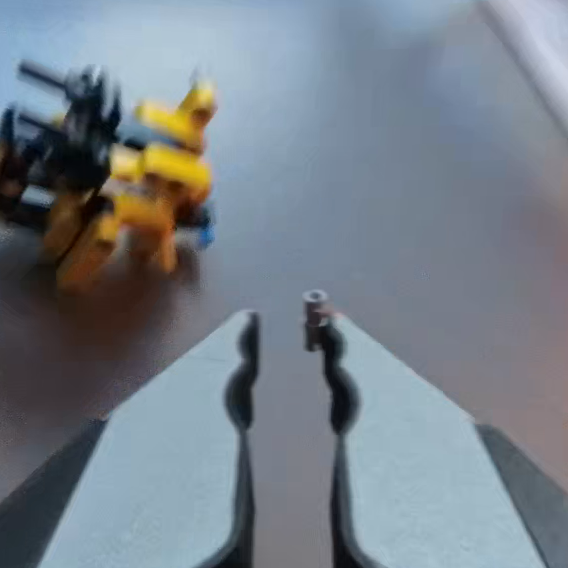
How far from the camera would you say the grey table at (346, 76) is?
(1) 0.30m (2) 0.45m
1
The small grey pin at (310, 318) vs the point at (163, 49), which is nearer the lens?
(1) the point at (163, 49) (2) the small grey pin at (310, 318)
2
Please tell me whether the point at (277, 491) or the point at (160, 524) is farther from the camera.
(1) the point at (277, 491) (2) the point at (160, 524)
1
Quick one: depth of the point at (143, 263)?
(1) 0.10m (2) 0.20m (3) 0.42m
2
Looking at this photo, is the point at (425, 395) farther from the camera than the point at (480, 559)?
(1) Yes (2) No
1
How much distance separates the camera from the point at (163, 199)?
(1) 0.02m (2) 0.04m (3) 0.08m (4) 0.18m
4
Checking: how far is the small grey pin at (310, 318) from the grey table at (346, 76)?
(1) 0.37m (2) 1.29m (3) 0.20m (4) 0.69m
3
